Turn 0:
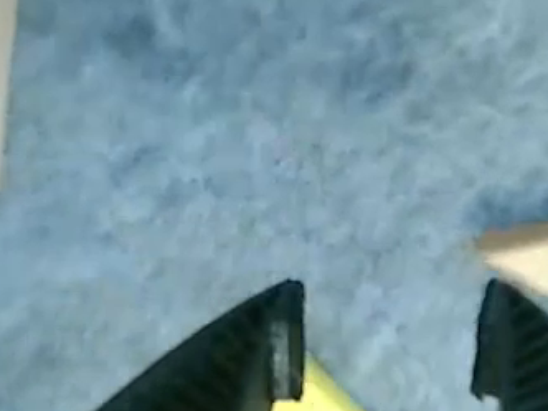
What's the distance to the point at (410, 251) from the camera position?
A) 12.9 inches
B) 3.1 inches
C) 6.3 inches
C
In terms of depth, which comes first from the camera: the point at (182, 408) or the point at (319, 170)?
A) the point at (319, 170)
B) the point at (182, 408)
B
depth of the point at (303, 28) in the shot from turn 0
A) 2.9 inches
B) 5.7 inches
B
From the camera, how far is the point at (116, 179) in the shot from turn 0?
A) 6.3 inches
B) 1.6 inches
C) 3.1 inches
A
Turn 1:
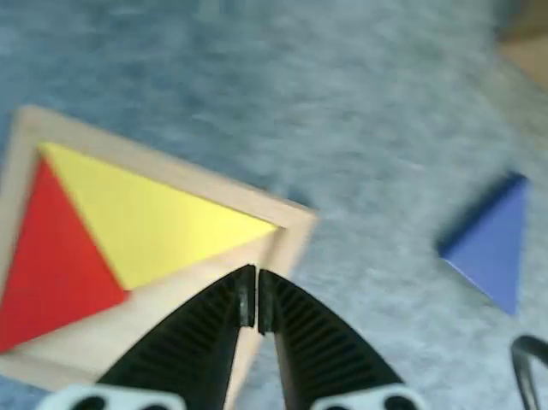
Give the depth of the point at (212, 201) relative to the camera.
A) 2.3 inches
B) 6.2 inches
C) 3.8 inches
B
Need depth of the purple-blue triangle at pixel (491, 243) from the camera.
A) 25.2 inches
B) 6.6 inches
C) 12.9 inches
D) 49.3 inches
B
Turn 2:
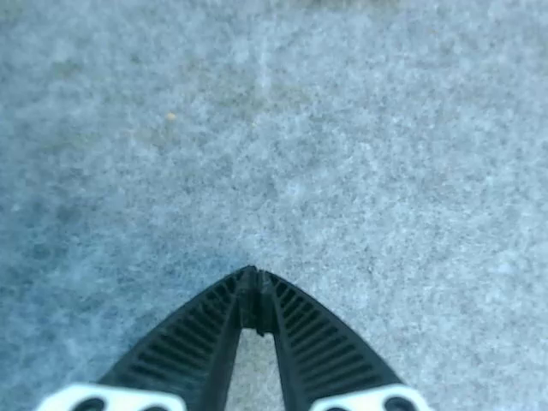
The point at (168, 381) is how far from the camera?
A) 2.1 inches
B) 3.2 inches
B
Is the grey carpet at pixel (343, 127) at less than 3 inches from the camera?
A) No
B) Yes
A
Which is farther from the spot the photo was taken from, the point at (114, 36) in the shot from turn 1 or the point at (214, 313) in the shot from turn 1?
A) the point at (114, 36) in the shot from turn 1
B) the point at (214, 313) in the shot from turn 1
A
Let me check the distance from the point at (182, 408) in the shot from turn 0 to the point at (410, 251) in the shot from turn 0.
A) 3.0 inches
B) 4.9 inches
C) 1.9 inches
A
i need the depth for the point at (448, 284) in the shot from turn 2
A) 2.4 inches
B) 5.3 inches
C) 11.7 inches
B
